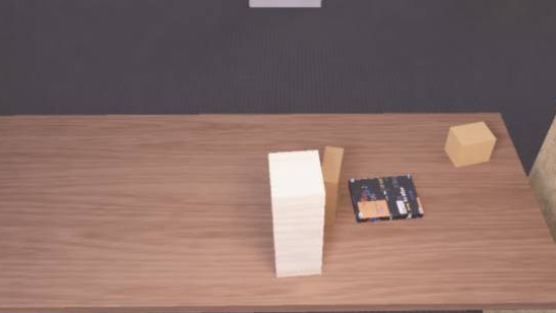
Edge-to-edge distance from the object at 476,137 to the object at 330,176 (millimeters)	296
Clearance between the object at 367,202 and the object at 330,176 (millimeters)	23
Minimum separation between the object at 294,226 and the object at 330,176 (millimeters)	18
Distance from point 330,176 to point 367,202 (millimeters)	159
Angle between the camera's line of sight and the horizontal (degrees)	44
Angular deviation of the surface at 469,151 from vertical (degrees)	0
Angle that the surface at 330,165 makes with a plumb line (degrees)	90
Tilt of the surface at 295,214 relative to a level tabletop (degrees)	90
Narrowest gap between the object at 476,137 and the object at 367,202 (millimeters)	125
